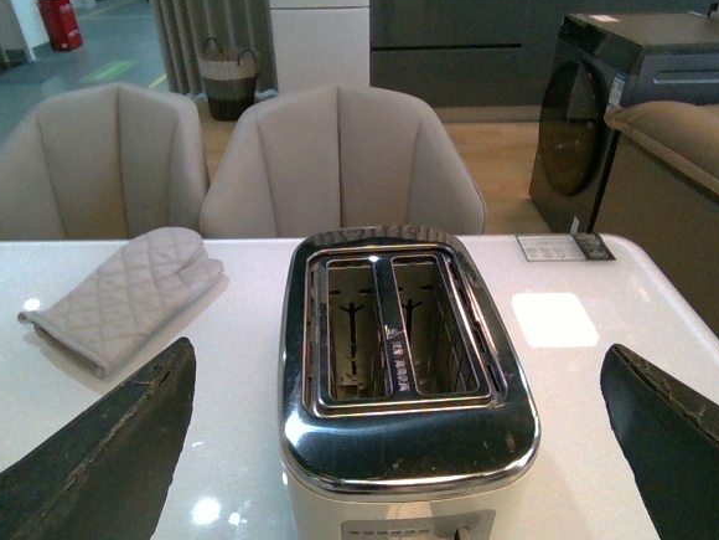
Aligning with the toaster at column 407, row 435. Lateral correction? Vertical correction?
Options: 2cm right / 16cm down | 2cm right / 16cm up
2cm right / 16cm down
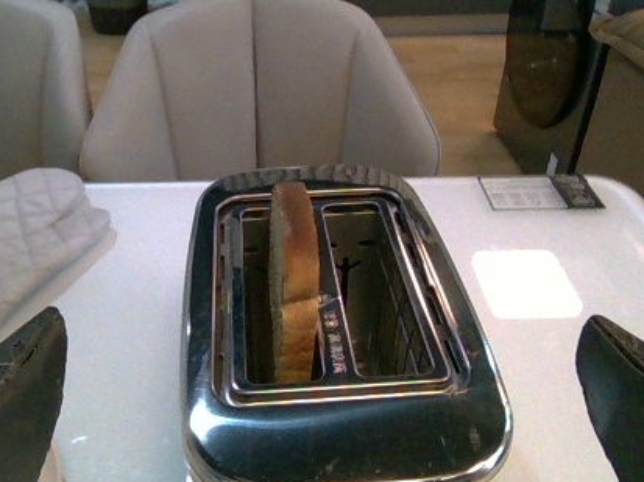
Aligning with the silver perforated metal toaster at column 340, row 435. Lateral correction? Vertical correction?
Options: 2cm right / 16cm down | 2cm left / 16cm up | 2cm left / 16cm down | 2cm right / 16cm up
2cm right / 16cm down
